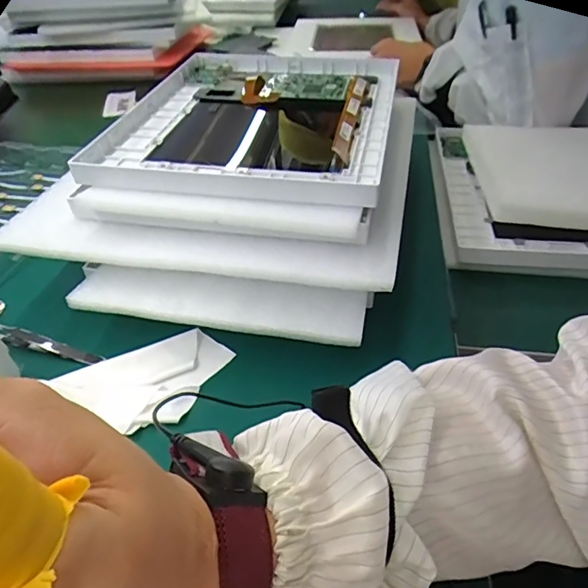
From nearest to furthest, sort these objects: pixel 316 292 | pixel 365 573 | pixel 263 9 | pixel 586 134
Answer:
1. pixel 365 573
2. pixel 316 292
3. pixel 586 134
4. pixel 263 9

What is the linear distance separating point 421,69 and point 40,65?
0.69 metres

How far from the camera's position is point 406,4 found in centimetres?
100.1

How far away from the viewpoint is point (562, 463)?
22.3cm

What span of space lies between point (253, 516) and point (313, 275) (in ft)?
0.72

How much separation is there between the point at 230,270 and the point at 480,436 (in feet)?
0.70

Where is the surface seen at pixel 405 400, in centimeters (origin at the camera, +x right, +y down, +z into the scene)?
(4.8, 4.6, 21.3)

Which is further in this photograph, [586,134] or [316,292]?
[586,134]

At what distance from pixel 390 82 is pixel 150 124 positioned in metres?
0.27

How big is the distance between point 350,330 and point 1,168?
555 mm

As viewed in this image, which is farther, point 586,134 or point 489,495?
point 586,134

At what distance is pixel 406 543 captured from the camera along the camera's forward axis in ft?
0.62

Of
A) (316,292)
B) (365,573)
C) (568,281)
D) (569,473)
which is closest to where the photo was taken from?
(365,573)

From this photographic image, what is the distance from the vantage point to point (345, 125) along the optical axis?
45.2 cm

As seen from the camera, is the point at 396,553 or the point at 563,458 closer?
the point at 396,553

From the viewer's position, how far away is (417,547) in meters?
0.19

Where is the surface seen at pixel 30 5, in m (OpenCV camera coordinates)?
(-0.465, -0.510, 0.877)

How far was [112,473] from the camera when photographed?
115mm

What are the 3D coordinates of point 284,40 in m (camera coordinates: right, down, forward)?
(-0.021, -0.537, 1.051)

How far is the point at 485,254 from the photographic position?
488 mm

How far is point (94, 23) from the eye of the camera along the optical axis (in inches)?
34.07

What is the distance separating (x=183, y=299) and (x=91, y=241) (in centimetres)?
10.0

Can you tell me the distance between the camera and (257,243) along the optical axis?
1.211ft
